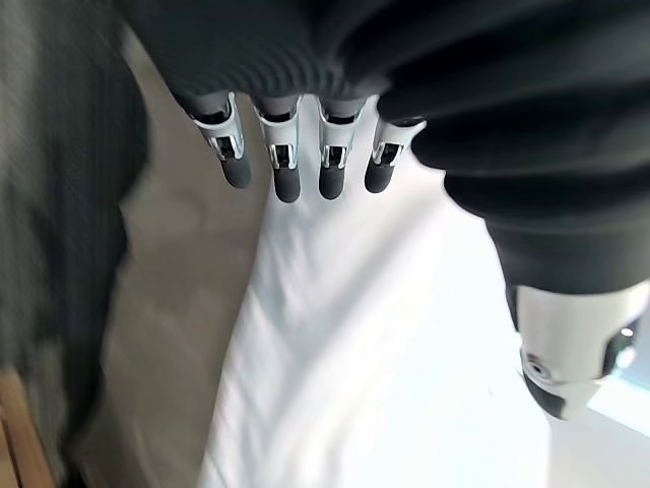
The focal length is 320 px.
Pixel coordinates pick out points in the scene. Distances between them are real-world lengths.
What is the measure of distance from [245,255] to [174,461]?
33.7 cm

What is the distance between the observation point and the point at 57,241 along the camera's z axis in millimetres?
595

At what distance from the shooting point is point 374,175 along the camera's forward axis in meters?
0.158

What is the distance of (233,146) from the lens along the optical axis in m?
0.128

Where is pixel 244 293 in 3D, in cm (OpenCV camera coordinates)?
(-9.6, 3.4, 34.8)

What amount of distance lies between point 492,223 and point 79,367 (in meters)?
0.907

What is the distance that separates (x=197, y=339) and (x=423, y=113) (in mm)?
411

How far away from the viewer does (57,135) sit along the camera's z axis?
1.760 feet

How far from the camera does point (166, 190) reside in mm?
417

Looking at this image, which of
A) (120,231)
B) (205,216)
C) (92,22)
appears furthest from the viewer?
(120,231)

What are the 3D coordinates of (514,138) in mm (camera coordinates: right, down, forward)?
(30, -20, 53)

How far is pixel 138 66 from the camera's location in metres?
0.341

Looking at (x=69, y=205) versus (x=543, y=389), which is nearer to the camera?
(x=543, y=389)

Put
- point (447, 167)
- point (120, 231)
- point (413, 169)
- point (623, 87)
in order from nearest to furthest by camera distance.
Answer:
point (623, 87) → point (447, 167) → point (413, 169) → point (120, 231)

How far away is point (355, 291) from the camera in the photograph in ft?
0.921

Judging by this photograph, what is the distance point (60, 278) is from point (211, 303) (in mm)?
451

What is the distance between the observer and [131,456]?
52.4 cm

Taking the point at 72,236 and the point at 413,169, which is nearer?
the point at 413,169

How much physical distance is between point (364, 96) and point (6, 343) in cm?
84.3

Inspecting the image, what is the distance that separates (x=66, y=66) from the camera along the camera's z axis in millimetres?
509

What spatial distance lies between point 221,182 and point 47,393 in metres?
0.697

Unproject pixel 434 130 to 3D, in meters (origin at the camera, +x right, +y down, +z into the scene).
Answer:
(0.021, -0.027, 0.065)

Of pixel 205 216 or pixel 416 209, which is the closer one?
pixel 416 209
